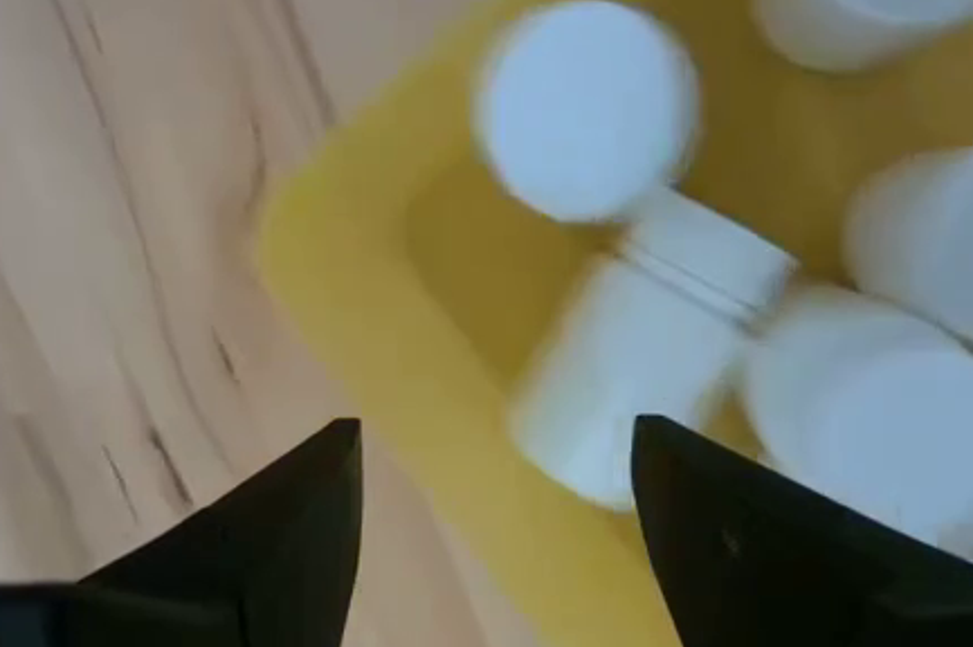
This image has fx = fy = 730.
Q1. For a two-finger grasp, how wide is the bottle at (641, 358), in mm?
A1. The width of the bottle at (641, 358) is 38 mm.

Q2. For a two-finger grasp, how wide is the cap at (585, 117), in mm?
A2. The width of the cap at (585, 117) is 37 mm.

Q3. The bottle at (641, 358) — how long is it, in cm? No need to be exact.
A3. A ruler laid along the bottle at (641, 358) would read about 7 cm.

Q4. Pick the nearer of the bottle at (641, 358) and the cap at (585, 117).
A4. Comparing how far the bottle at (641, 358) and the cap at (585, 117) are from the camera, the nearer is the cap.

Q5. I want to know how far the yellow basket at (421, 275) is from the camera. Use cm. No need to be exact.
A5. The yellow basket at (421, 275) sits 21 cm from the camera.

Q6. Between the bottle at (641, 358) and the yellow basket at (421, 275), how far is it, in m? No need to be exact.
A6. In the real scene, the yellow basket at (421, 275) and the bottle at (641, 358) are separated by 0.07 m, point to point.

